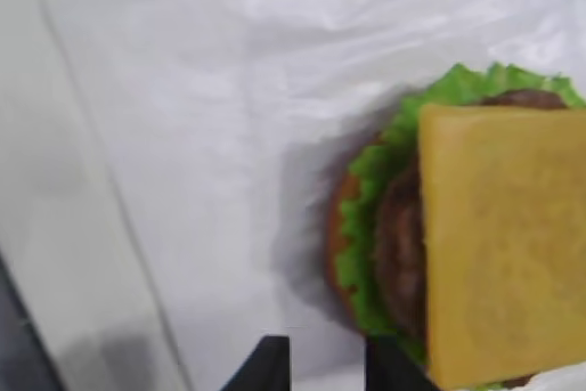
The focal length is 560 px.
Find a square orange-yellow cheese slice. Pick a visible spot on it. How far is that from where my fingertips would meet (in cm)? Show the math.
Where the fingertips would meet: pixel (329, 376), depth ~ 12.1 cm
Square orange-yellow cheese slice: pixel (540, 198), depth ~ 16.6 cm
Ahead = object depth - fingertip depth = 16.6 - 12.1 = 4.5 cm
Right of the fingertips ~ 6.3 cm
Down from the fingertips ~ -4.2 cm
Total distance = sqrt(ahead**2 + right**2 + down**2) = sqrt(4.5**2 + 6.3**2 + (-4.2)**2) = 8.8 cm
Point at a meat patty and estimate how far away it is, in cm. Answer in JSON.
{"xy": [398, 233], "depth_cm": 15.9}
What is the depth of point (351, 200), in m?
0.174
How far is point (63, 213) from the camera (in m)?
0.166
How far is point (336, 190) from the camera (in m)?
0.186
